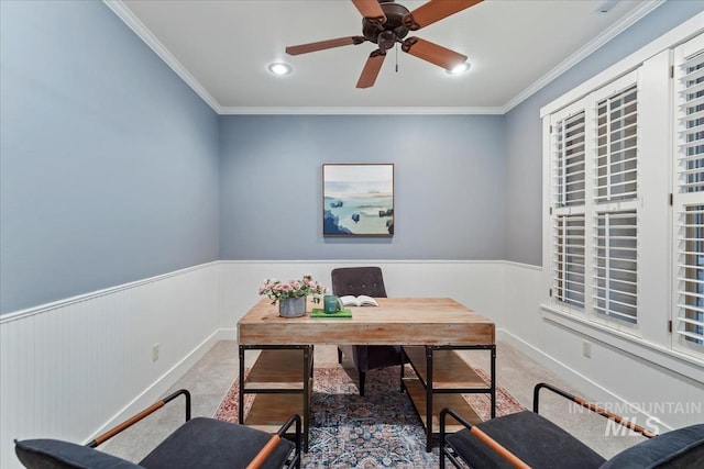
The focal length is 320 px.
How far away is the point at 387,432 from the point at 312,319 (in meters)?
0.91

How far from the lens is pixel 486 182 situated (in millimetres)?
3887

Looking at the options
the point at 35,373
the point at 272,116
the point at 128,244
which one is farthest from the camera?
the point at 272,116

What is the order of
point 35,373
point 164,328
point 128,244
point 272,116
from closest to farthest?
point 35,373, point 128,244, point 164,328, point 272,116

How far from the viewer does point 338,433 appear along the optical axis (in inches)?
81.4

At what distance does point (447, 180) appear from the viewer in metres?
3.88

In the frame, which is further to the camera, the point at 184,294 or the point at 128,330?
the point at 184,294

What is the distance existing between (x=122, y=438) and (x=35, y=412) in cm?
62

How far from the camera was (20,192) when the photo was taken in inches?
57.6

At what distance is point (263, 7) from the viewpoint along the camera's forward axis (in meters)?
2.08

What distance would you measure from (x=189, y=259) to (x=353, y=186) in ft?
6.38

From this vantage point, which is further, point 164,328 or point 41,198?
point 164,328

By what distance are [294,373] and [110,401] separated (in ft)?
3.77

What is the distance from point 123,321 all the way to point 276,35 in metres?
2.32

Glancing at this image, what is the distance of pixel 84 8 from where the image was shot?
1.81 m

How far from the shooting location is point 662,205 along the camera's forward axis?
1947 mm

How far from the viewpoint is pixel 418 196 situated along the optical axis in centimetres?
388

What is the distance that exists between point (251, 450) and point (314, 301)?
1234 millimetres

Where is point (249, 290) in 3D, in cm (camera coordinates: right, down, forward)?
(-125, 68, 384)

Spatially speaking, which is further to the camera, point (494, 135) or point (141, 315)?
point (494, 135)

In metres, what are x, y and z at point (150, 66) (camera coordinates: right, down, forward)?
(-1.55, -1.29, 2.43)

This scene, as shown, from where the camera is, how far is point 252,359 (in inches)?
128

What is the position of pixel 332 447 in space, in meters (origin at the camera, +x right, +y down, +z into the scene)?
(-0.12, 1.31, 1.93)
